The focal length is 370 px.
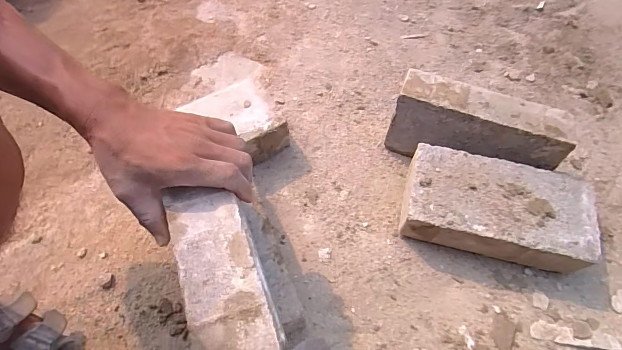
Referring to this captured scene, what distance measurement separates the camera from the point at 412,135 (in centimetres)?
51.0

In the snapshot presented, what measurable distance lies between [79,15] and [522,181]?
788 mm

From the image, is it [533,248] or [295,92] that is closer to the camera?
[533,248]

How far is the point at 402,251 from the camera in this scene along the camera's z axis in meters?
0.476

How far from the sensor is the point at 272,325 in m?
0.274

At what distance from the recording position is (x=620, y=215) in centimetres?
50.0

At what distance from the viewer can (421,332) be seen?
0.431 m

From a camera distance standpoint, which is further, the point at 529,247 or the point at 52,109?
the point at 529,247

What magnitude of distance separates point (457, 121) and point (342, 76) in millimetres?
230

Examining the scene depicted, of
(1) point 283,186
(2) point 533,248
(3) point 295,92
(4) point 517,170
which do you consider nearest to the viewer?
(2) point 533,248

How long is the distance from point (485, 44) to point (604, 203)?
345 mm

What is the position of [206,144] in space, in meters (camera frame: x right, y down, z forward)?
(-0.091, -0.027, 0.326)

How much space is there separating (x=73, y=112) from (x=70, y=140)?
0.317m

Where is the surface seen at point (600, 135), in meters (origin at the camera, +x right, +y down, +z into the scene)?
(0.442, -0.060, 0.571)

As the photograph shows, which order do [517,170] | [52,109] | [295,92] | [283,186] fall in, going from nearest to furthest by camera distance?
[52,109] → [517,170] → [283,186] → [295,92]

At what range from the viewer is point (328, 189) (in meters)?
0.519

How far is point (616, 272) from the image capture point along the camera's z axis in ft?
1.497

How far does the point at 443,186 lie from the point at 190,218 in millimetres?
295

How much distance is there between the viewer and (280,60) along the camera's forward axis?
64.2 cm

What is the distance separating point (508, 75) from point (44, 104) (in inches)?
26.00

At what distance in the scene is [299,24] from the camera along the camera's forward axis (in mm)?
697

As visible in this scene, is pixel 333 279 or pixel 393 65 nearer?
pixel 333 279

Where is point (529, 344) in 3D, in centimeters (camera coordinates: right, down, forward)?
(24.4, 18.9, 41.8)
